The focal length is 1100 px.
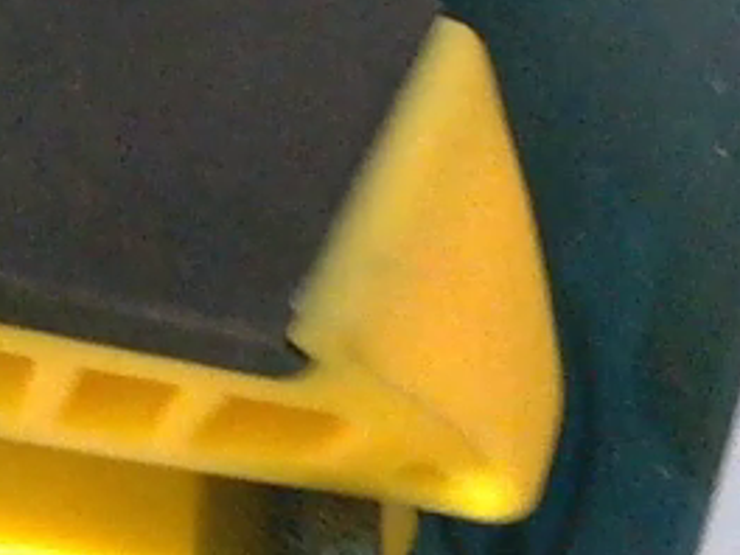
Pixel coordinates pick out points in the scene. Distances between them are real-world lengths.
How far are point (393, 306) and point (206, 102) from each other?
0.019 m

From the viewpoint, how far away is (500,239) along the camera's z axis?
0.088m

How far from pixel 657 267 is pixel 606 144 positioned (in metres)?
0.016

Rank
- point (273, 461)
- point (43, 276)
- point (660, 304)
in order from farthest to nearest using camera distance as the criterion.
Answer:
point (660, 304) > point (273, 461) > point (43, 276)

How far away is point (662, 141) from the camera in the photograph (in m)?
0.127

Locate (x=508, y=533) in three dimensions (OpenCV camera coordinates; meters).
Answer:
(0.015, 0.029, 0.127)

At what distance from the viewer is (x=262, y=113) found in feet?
0.247

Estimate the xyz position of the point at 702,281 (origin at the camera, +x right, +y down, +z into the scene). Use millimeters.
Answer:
(34, 0, 121)

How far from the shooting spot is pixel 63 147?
0.067 metres

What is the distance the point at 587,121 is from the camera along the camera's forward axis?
0.133 m

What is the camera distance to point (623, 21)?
0.134 m

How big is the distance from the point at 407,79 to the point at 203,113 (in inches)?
0.69

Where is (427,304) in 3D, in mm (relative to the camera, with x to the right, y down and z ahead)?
(4, 2, 78)

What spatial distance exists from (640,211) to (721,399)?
0.074 ft

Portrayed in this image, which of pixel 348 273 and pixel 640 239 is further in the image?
pixel 640 239

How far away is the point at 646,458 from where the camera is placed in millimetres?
120

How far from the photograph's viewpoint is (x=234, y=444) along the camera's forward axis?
0.083 meters

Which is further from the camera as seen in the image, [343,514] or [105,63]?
[343,514]

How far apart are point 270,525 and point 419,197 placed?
0.035 meters

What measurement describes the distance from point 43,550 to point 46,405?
0.128 ft

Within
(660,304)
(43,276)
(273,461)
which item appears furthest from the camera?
(660,304)

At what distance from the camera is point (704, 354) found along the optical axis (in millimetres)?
119
